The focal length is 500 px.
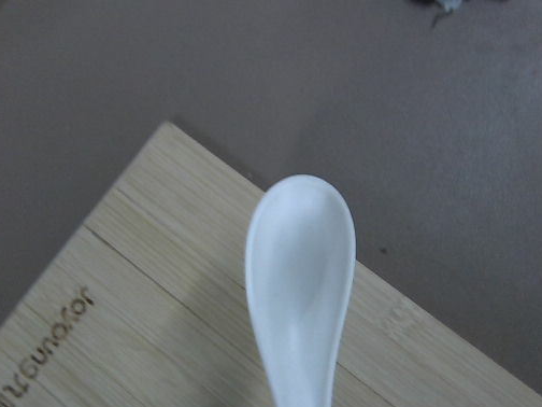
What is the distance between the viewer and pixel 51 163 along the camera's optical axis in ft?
0.865

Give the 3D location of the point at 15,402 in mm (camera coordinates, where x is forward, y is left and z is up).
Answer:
(228, 119, -93)

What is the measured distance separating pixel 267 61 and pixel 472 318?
16.8cm

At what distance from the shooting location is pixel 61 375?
9.03 inches

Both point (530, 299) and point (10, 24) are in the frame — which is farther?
point (10, 24)

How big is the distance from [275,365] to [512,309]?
0.482 ft

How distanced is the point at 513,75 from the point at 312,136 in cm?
11.0

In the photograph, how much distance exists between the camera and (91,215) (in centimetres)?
24.5

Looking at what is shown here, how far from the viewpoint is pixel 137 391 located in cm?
22.7

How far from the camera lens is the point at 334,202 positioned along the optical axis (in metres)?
0.173

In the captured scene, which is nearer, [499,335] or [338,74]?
[499,335]

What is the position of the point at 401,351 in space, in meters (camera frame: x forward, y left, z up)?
(0.225, -0.059, -0.067)

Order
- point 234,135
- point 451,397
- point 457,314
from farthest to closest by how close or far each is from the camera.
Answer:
point 234,135, point 457,314, point 451,397

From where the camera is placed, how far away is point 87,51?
274 millimetres

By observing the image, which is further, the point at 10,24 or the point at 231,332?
the point at 10,24

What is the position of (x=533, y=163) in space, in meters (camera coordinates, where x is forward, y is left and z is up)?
(0.255, -0.134, 0.020)

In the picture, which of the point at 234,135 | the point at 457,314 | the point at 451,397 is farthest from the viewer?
the point at 234,135

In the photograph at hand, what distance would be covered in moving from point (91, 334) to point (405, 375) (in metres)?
0.146

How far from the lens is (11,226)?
0.258m

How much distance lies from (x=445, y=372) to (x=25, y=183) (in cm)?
22.9

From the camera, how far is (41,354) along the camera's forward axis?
23.1 centimetres

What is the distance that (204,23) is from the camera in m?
0.275

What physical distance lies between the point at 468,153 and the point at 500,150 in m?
0.016
